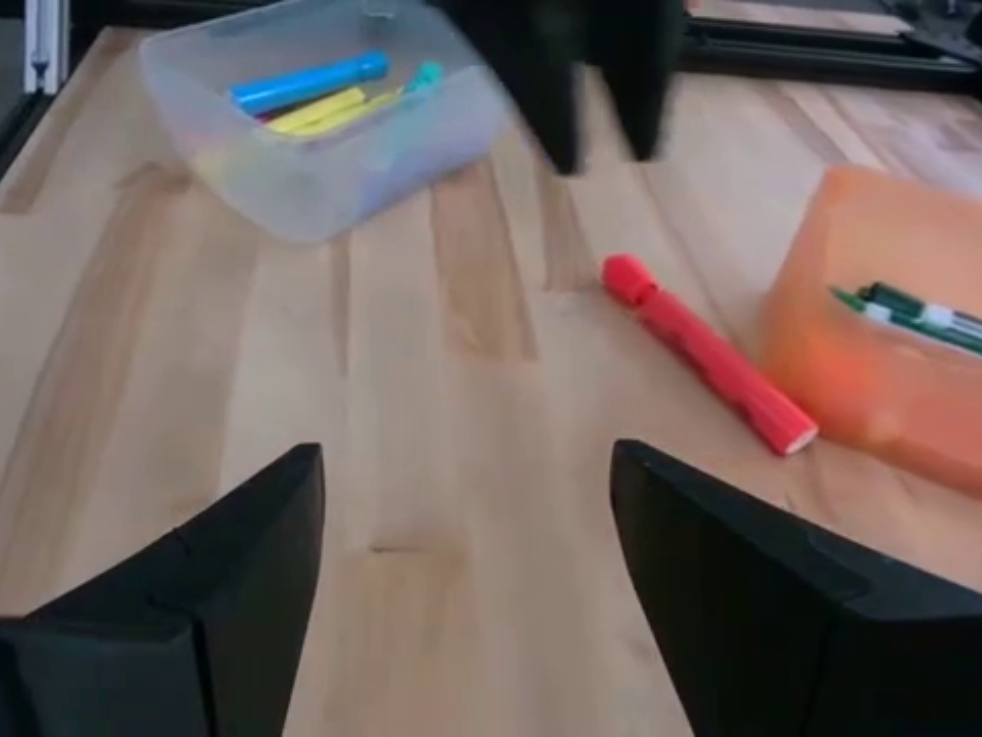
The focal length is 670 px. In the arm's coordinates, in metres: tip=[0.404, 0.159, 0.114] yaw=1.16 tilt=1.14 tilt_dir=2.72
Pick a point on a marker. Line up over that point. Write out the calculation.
Marker: at (708, 359)
Spot straight below the gripper: (439, 719)
Error right in the image ≈ 0.122 m
Error up in the image ≈ 0.148 m
Image right, in the arm's axes = (cos(yaw), sin(yaw)) = (cos(1.16), sin(1.16)) = (0.399, 0.917)
Image up, in the arm's axes = (-sin(yaw), cos(yaw)) = (-0.917, 0.399)
Move = error right * image right + error up * image up = 0.122 * (0.399, 0.917) + 0.148 * (-0.917, 0.399) = (-0.087, 0.171) m
Goal = tip + move = (0.404, 0.159) + (-0.087, 0.171) = (0.317, 0.330) m
Distance to move = sqrt((-0.087)^2 + 0.171^2) = 0.192 m
Lined up already (within 0.02 m)? 0.192 >= 0.02, so no
